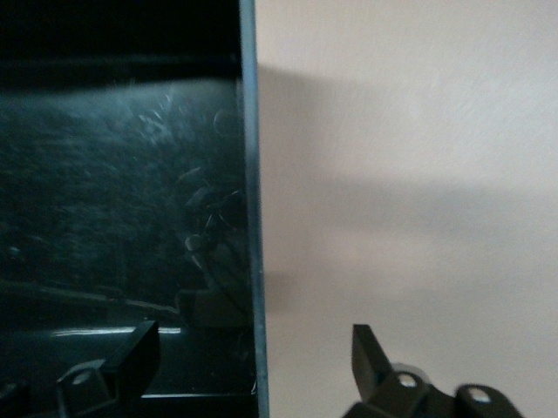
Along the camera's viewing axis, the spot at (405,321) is 0.236 meters out.
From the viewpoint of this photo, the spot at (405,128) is 0.205 meters away.
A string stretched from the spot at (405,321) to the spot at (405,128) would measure 0.132 meters.
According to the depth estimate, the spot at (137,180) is 0.207 meters from the camera.
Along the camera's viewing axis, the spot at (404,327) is 0.237 meters out.
